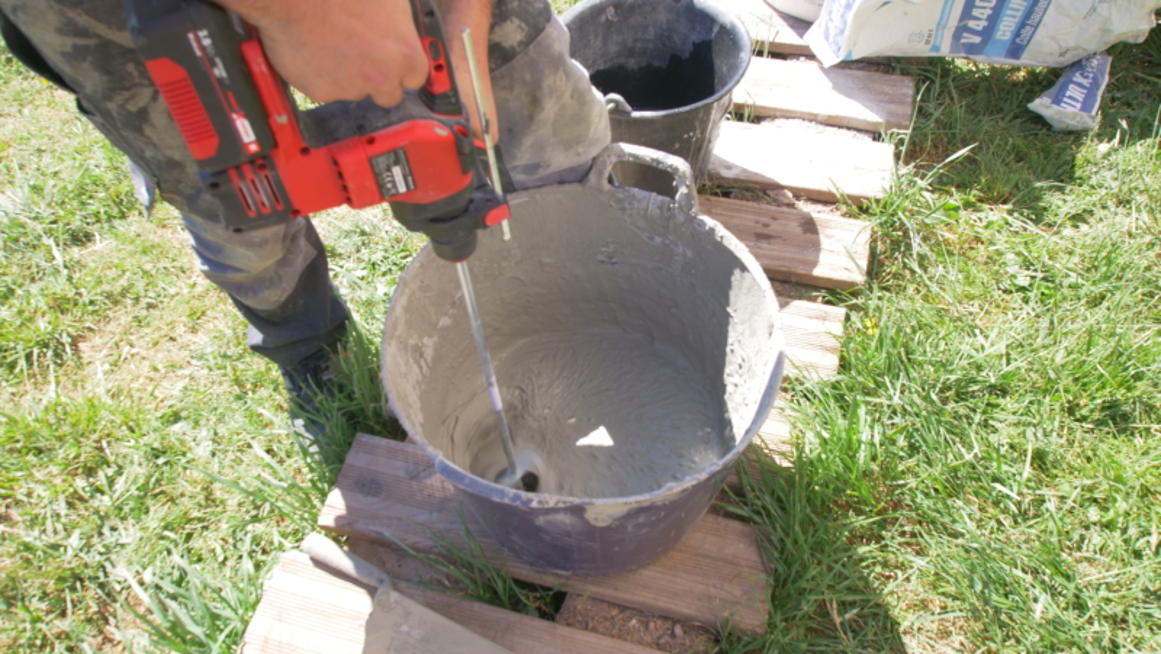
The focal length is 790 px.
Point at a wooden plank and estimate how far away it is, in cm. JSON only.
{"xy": [431, 509], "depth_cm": 93.7}
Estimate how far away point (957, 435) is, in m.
0.999
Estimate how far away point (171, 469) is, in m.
1.068
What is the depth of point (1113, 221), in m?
1.203
